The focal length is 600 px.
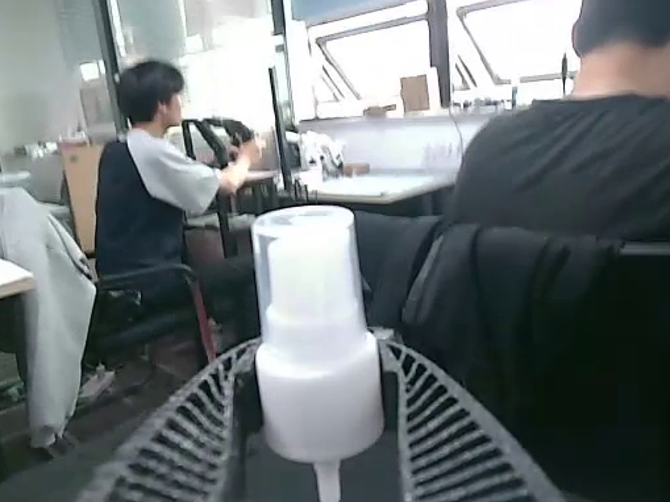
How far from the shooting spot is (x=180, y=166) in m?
1.996

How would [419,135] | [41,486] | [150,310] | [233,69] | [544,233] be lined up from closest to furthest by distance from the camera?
[41,486] → [544,233] → [150,310] → [419,135] → [233,69]

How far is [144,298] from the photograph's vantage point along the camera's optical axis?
6.624 feet

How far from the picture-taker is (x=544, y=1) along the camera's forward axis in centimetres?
230.5

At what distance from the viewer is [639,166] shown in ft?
2.149

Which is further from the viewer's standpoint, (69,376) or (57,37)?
(57,37)

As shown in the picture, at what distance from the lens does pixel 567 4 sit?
224.5 centimetres

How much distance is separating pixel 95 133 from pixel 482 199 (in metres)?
2.696

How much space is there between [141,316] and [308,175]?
1.040m

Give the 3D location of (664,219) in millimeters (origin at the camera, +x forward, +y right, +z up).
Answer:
(636, 356, 34)

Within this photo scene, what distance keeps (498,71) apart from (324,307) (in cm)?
261.2

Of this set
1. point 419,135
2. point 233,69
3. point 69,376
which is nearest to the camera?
point 69,376

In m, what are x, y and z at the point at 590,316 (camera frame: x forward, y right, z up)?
(0.635, 0.275, -0.071)

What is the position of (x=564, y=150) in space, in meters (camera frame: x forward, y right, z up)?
(0.712, 0.277, 0.121)

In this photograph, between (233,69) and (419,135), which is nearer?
(419,135)

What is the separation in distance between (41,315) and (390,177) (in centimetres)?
144.6

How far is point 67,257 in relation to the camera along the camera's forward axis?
161.5 cm

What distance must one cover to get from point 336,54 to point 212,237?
1.272 metres

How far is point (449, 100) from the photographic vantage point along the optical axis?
105.68 inches

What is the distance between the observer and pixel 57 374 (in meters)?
1.607

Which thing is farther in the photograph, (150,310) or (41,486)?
(150,310)

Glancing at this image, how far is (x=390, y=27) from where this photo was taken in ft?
9.204

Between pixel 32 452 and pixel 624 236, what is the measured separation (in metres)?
1.763
